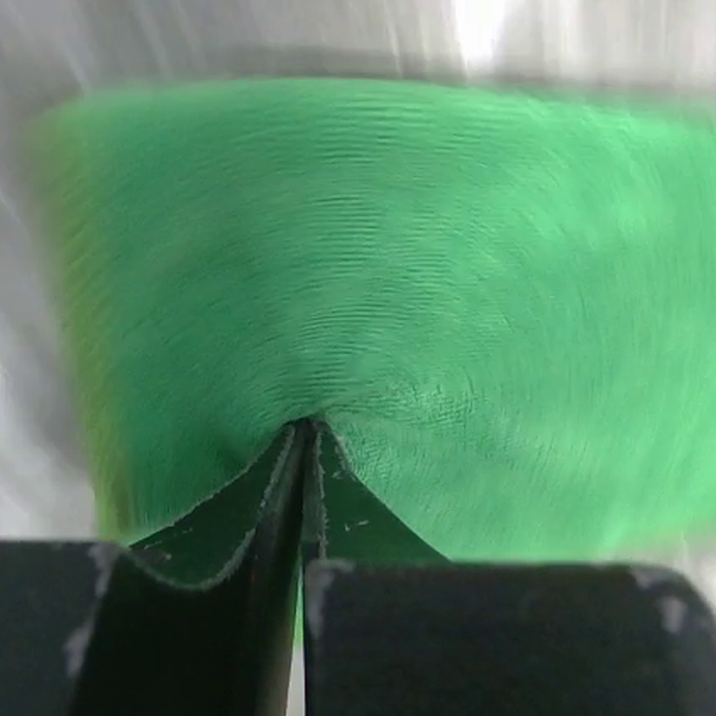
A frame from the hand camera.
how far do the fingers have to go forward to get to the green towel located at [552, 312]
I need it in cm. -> That'd be 2.9 cm.
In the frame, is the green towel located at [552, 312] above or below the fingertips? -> The green towel located at [552, 312] appears above the fingertips in the frame.
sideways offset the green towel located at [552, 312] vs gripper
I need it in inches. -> 2.3 in to the right, approximately.
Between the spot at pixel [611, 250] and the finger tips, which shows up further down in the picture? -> The finger tips are further down in the picture.
